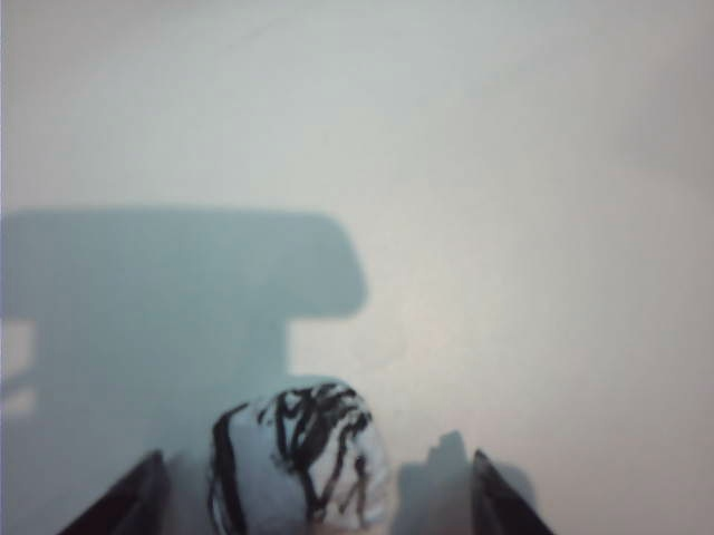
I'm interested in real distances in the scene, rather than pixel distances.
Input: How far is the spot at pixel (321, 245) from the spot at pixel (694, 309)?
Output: Around 9.2cm.
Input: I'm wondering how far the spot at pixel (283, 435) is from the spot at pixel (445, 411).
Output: Roughly 4.1cm in a straight line.
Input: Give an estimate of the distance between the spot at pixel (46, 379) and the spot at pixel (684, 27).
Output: Just about 17.6cm.
